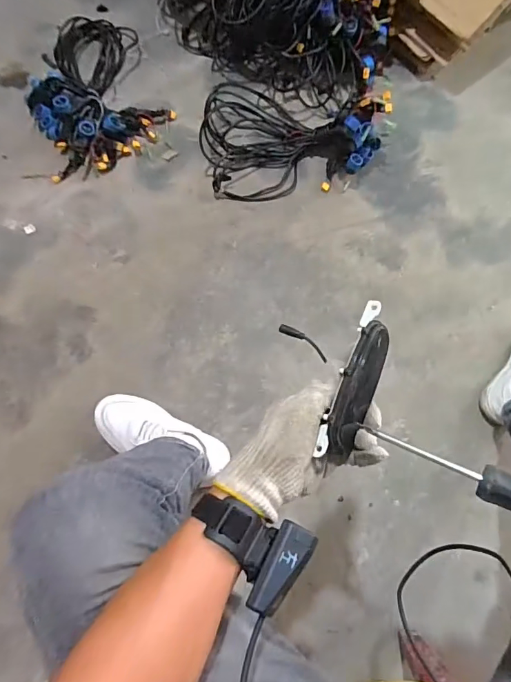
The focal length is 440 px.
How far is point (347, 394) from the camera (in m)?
0.406
